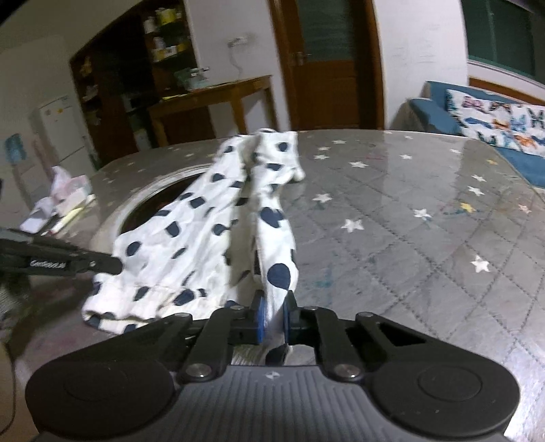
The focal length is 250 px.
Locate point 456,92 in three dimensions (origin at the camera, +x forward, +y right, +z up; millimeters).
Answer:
(1311, 1416, 1100)

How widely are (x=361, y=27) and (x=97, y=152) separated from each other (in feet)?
12.253

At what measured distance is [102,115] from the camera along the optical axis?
2.706 m

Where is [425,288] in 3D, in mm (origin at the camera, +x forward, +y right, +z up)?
(184, 131, -45)

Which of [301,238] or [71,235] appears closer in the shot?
[301,238]

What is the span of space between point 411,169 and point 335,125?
6.970ft

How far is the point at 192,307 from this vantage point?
19.9 centimetres

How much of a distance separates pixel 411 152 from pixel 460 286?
32.2cm

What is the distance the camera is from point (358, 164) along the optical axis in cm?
38.8

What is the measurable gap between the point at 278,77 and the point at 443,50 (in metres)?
1.470

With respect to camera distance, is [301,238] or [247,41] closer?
[301,238]

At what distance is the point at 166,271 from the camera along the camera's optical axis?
23.9cm

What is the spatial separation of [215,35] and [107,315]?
2490 mm

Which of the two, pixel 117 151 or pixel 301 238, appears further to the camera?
pixel 117 151

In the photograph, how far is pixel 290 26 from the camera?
1648 mm

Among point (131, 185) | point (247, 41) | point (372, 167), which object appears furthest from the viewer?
point (247, 41)

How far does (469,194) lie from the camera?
0.905 feet

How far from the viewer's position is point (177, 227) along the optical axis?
0.281 m

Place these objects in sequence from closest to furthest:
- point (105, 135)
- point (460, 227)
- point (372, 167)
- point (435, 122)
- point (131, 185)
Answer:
point (460, 227) < point (372, 167) < point (131, 185) < point (435, 122) < point (105, 135)

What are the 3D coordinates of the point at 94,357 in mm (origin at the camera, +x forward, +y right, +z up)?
(52, -50, -34)

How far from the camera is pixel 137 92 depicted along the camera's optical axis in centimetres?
304.1

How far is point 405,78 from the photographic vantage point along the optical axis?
1.552 metres

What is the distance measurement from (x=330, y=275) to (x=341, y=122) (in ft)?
7.671
